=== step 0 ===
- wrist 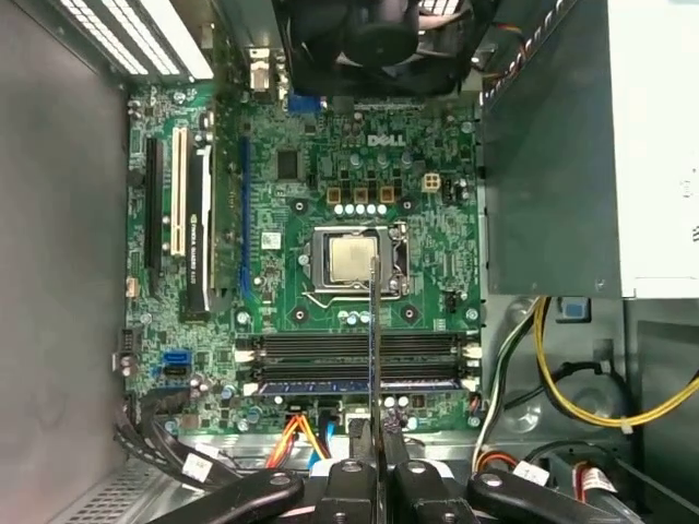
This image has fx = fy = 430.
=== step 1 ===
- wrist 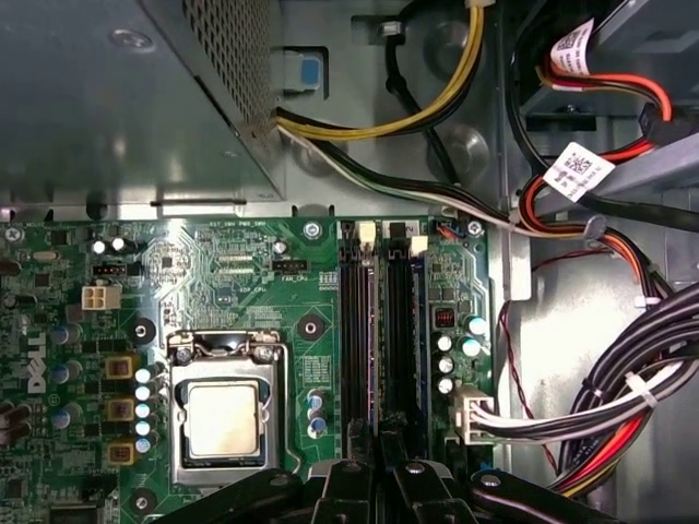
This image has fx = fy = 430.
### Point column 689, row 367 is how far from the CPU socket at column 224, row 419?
roughly 17.3cm

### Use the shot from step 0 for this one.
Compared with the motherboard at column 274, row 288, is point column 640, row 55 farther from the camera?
no

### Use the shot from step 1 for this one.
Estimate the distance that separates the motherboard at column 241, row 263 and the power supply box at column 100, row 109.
roughly 10.7cm

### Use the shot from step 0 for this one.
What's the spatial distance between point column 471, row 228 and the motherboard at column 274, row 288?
roughly 14.3cm

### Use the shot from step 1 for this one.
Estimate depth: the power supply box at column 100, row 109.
roughly 9.2cm

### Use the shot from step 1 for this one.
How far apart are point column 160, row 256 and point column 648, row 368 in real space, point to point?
roughly 19.4cm

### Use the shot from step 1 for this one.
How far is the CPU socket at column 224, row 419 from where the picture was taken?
roughly 18.5cm

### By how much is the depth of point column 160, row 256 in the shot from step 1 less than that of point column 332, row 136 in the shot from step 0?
11.3cm

